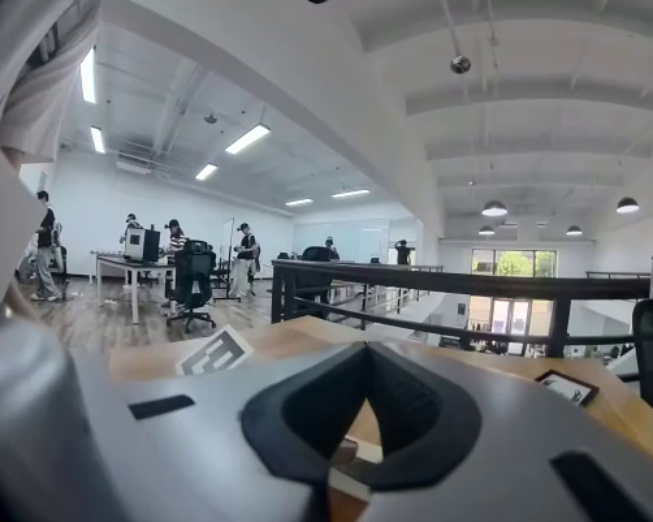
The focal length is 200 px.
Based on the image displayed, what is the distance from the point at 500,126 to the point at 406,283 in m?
3.742

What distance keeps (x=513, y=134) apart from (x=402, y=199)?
99.30 inches

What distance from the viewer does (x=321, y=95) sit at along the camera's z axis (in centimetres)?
134.5

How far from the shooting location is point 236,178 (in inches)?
202.86

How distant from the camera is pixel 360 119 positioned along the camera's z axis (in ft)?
5.842

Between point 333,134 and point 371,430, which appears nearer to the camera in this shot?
point 371,430

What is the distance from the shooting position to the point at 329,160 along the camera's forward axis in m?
4.394

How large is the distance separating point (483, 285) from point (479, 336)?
8.07 inches

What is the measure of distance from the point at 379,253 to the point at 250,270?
128.30 inches

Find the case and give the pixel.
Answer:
(340, 451)

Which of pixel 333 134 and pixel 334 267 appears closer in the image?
pixel 334 267

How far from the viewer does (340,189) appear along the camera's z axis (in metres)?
5.269

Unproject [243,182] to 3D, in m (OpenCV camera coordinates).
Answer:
(-2.400, -2.157, 5.287)

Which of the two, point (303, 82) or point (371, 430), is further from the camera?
point (303, 82)

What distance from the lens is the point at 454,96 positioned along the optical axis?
6.445 ft

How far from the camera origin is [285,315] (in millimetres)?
1302

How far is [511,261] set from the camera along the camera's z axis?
402.9 centimetres

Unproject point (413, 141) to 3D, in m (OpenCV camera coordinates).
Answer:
(1.492, -2.176, 2.933)
